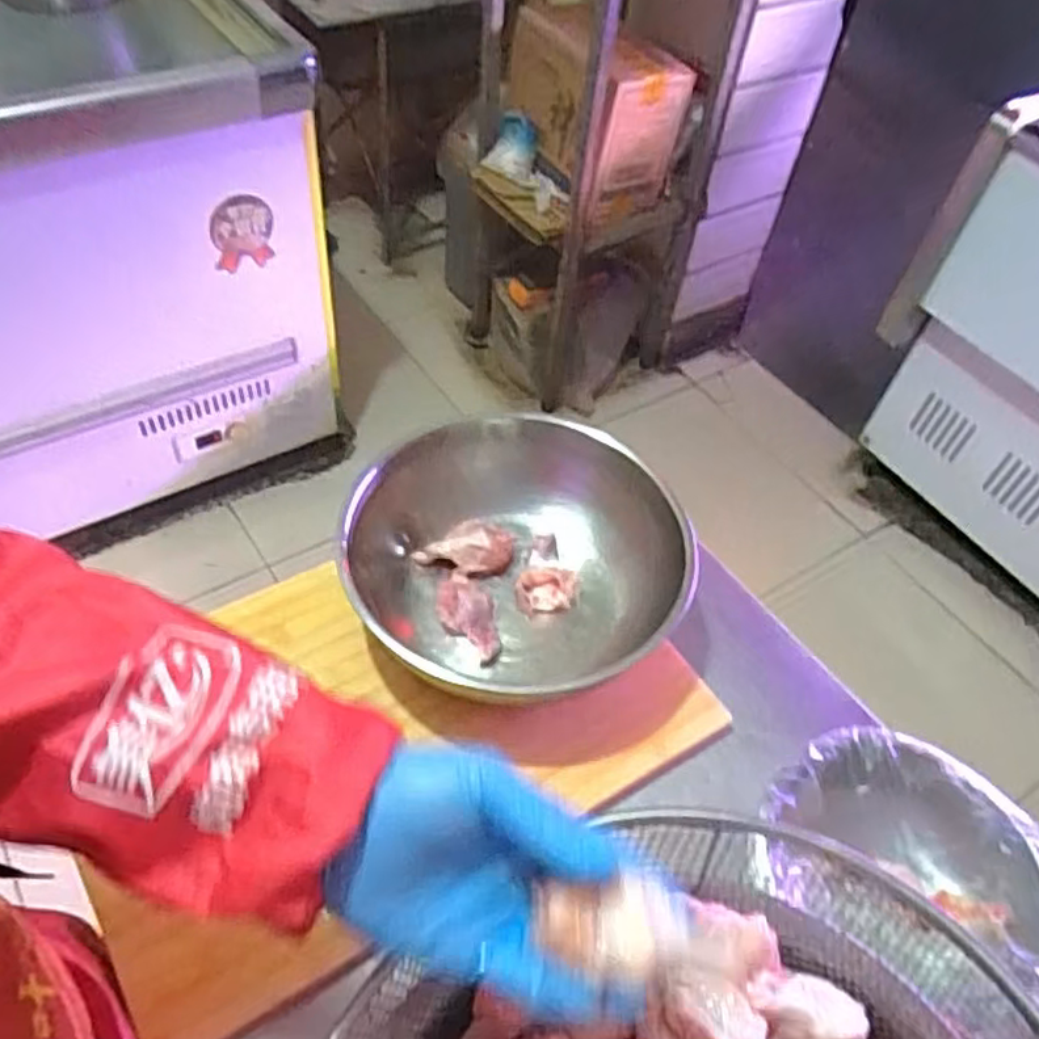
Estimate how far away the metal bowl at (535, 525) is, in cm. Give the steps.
Opposite edges: (338, 556), (699, 556)
Physical span ≈ 31.1 cm
Apparent span = 699 - 338 = 361 px
Focal length ≈ 850 px
Distance = focal length * physical span / apparent span = 850 * 31.1 / 361 = 73.2 cm
